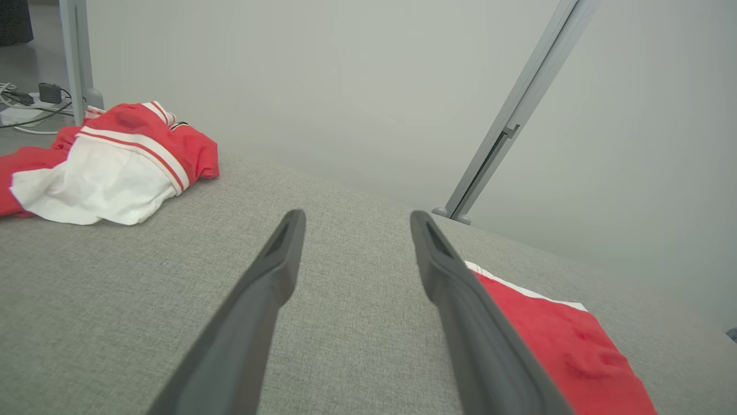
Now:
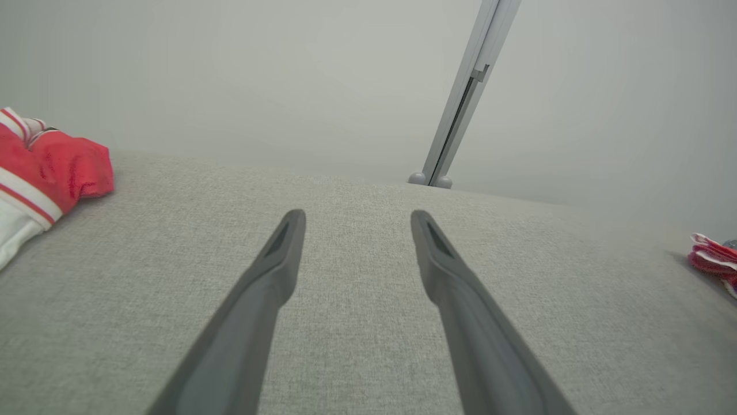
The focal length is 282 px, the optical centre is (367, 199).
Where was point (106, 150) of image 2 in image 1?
[216, 145]
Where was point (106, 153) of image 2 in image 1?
[216, 148]
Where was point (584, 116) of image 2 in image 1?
[601, 183]
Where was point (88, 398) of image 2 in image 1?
[215, 308]
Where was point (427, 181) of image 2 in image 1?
[449, 215]
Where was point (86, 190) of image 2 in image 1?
[205, 172]
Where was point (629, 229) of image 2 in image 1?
[622, 288]
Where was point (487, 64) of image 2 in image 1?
[518, 124]
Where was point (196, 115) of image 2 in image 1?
[263, 125]
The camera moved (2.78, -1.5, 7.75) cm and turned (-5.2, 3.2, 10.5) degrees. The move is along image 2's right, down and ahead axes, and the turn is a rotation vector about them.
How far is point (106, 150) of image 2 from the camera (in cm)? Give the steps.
Same point in image 1: (216, 145)
Lens distortion: too large to triangulate
Estimated depth ≈ 25.9 cm
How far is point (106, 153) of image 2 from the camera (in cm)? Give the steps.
Same point in image 1: (216, 148)
Lens distortion: too large to triangulate
Estimated depth ≈ 25.7 cm
